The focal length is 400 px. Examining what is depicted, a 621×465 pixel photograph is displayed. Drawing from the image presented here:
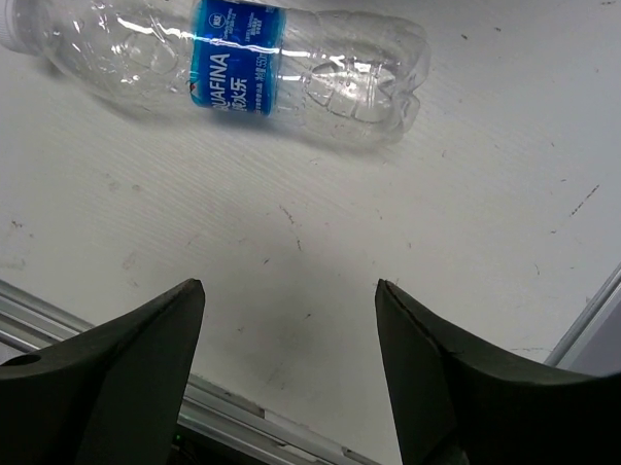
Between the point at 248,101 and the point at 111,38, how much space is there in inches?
3.40

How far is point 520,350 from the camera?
1.006 ft

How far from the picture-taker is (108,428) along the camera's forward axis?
0.256 ft

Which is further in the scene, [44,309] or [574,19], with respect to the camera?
[44,309]

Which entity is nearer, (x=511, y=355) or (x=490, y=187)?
(x=511, y=355)

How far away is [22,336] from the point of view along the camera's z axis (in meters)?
0.28

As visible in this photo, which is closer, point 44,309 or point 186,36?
point 186,36

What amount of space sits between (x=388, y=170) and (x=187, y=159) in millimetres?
134

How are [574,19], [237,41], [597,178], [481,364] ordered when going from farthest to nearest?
[597,178] → [574,19] → [237,41] → [481,364]

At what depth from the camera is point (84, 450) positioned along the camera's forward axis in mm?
70

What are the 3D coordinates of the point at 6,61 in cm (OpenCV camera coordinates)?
(-18.9, -10.6, 24.9)

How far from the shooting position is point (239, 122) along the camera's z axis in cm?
26.3

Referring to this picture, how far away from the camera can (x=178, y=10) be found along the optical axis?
244 millimetres

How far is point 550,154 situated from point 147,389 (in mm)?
286

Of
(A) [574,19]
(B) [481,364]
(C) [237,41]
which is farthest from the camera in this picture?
(A) [574,19]

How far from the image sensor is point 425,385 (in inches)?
3.56

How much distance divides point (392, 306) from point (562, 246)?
22.9cm

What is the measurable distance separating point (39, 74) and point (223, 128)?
0.389 feet

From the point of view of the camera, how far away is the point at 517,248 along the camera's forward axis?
289 mm

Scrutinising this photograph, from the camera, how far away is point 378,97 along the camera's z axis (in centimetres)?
22.7

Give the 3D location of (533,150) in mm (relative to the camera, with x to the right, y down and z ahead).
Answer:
(152, -56, 275)

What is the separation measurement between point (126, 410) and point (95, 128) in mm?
227

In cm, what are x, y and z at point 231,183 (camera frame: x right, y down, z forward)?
(-5.3, -3.3, 27.1)
